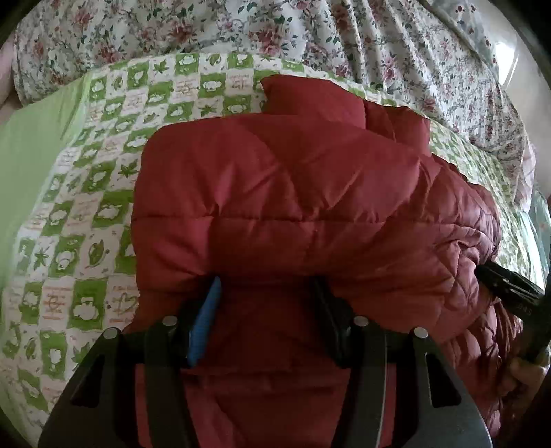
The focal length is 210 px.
From where this photo was taken, how far away is the spot at x=276, y=111? Roughly is fine. Answer in a sentence.
Seen from the camera, the spot at x=276, y=111 lies at a depth of 214 mm.
From where this photo was taken, how far away is the spot at x=303, y=333? Roughly is fine. Answer in a sentence.
Seen from the camera, the spot at x=303, y=333 lies at a depth of 92 mm.
From where this photo was taken, how far away is the spot at x=227, y=79? Roughly is fine. Answer in a sentence.
Seen from the camera, the spot at x=227, y=79 lies at a depth of 254 mm.
